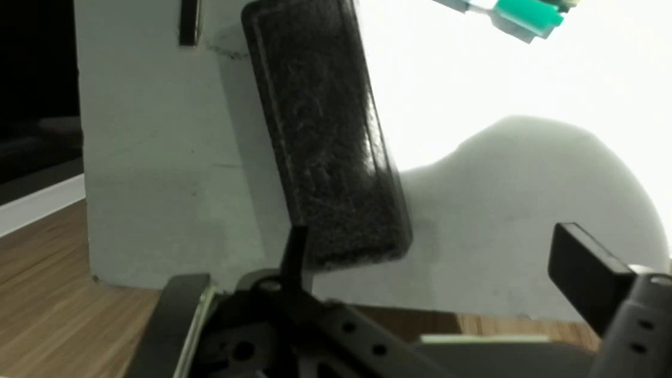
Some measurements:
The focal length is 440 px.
Compute the norm of the vector from pixel [219, 276] to the dark strip at [190, 14]. I need it in inches.
5.4
Compute the norm of the vector from the green-capped marker at [526, 11] to pixel [100, 4]. I need it in inches.
8.5
Compute the norm of the vector from pixel [468, 233] to pixel [144, 59]. I need it in inches.
7.6
Compute the norm of the vector from pixel [127, 238] to pixel [94, 339]. I need it in inches.
11.0
In this picture, how far from the camera is the dark strip at [190, 14]? I need it in inches.
9.1
